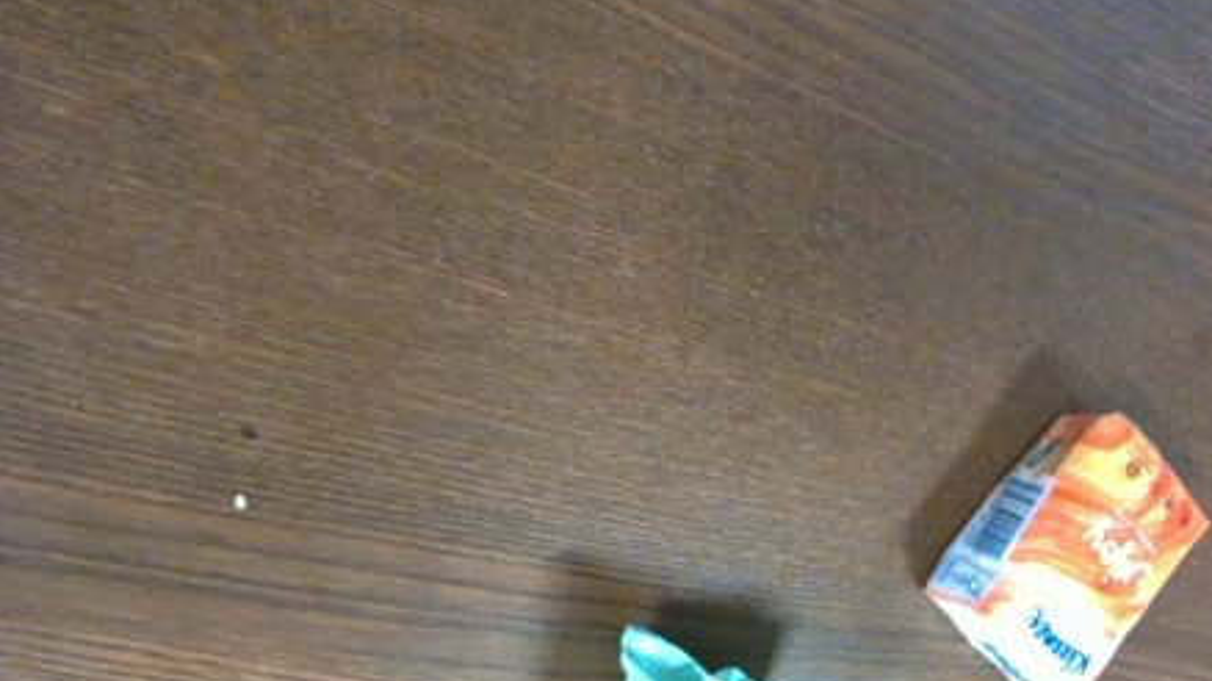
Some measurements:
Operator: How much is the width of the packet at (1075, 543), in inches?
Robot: around 2.2 inches
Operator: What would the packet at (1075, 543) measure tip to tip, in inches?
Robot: around 3.1 inches
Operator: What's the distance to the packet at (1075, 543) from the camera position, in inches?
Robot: around 10.1 inches
